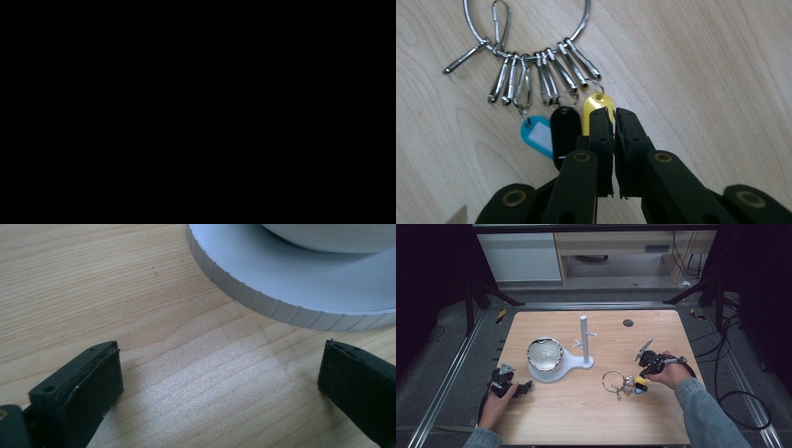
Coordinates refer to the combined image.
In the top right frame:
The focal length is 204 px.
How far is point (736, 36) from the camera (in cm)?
15.4
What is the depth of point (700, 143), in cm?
15.4
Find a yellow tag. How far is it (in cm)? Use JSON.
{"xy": [597, 103], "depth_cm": 14.4}
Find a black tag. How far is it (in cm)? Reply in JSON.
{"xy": [565, 130], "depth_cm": 14.1}
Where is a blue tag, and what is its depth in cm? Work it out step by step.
Position in the image: (536, 135)
Opposite edges: (523, 139), (551, 136)
Size in the image = sqrt((551 - 523)^2 + (139 - 136)^2) = 28 px
Real size ≈ 2.0 cm
Depth = focal length * real size / size in the image = 204 * 2.0 / 28 = 14.6 cm
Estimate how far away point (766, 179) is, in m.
0.156
